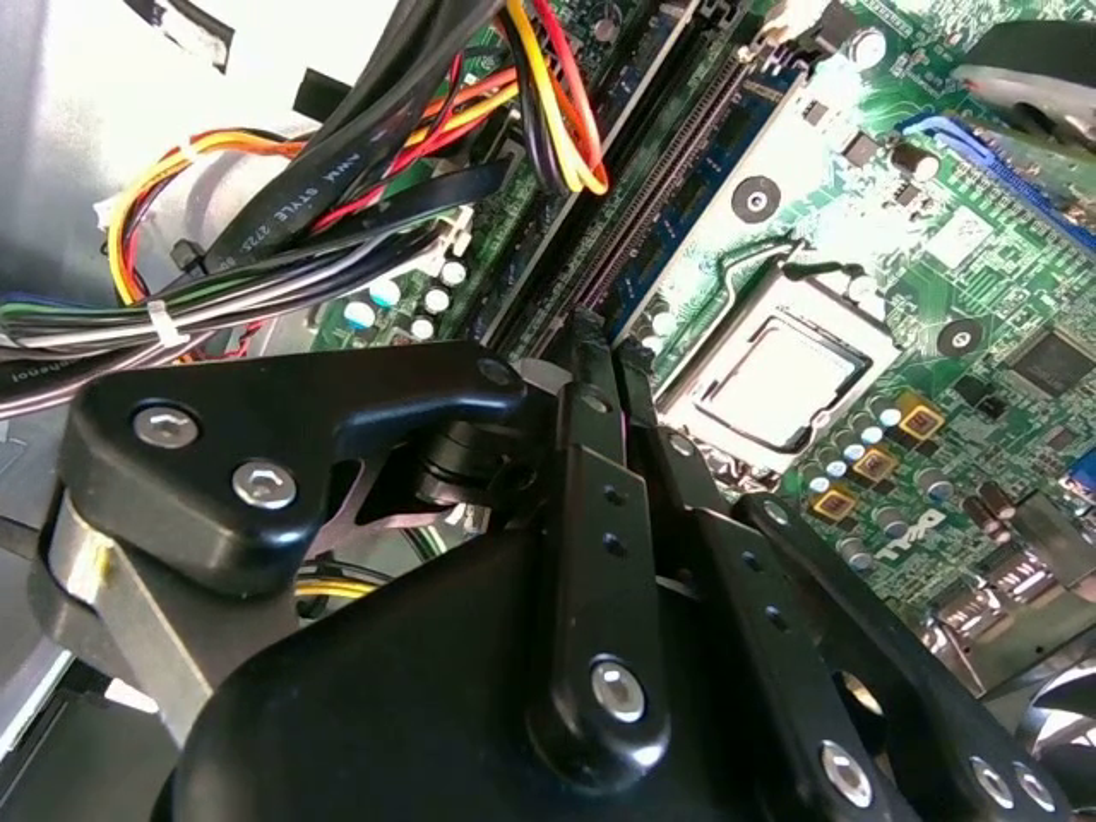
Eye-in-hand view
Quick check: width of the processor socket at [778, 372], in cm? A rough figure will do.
5 centimeters
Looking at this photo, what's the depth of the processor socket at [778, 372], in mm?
188 millimeters
